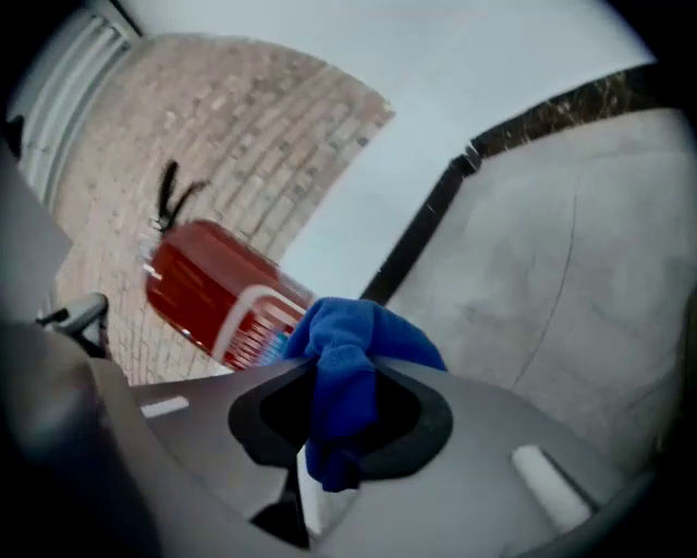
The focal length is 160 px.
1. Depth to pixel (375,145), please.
44.8 centimetres.
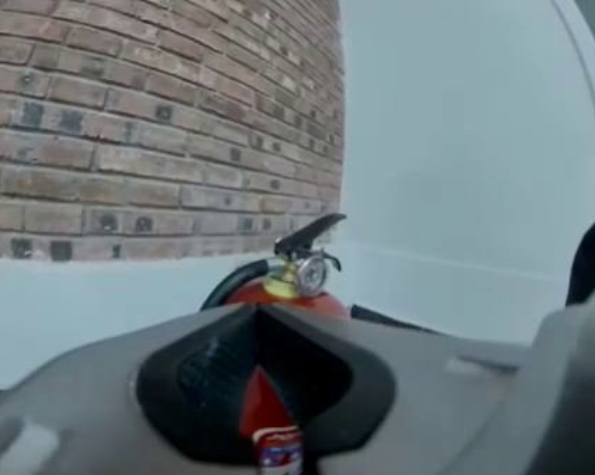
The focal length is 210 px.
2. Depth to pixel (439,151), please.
69.9 centimetres.
